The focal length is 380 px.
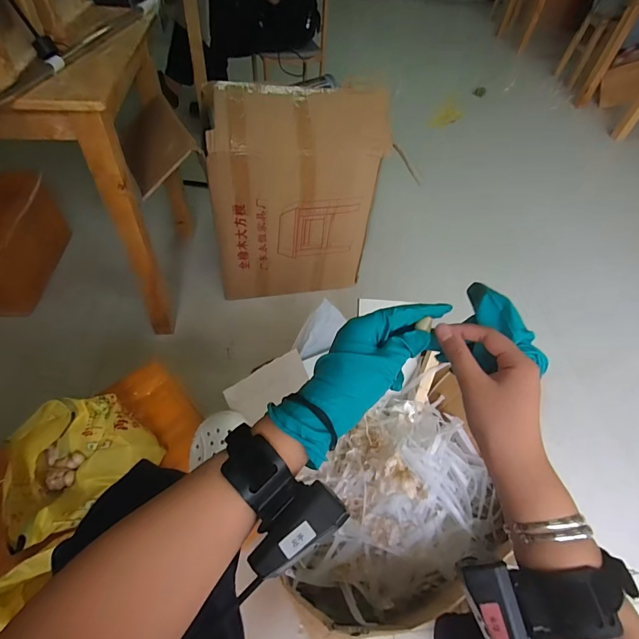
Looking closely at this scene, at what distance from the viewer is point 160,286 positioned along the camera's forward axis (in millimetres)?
1141

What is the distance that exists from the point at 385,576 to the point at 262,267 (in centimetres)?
92.6

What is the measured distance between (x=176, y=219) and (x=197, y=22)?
1.031 metres

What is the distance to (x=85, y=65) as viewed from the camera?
81.7 cm

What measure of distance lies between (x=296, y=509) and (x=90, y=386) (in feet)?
3.886

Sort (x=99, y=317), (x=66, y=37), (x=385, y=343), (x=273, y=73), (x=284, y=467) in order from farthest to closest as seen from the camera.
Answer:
1. (x=273, y=73)
2. (x=99, y=317)
3. (x=66, y=37)
4. (x=385, y=343)
5. (x=284, y=467)

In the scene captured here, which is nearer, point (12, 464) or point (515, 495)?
point (515, 495)

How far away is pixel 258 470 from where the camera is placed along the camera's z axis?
25.8cm

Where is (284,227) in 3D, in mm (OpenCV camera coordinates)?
(-107, -283, 1167)

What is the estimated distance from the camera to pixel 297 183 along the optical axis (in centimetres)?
104.5

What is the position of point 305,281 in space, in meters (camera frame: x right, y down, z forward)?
(-0.051, -0.138, 1.384)

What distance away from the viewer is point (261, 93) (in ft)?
3.252

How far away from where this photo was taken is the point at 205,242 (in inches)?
61.59

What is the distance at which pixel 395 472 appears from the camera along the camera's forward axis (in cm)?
72.9

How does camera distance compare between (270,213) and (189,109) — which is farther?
(189,109)

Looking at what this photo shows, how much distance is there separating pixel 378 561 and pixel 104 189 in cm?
96.6

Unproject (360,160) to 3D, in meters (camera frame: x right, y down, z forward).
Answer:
(0.108, -0.416, 0.995)

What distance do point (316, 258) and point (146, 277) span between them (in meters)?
0.544

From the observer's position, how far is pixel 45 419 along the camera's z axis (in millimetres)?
693

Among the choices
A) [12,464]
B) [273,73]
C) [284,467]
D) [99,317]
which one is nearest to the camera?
[284,467]

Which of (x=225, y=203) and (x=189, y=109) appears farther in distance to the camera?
(x=189, y=109)

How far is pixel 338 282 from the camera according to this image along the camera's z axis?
1431mm

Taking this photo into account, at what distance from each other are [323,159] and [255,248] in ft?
1.200
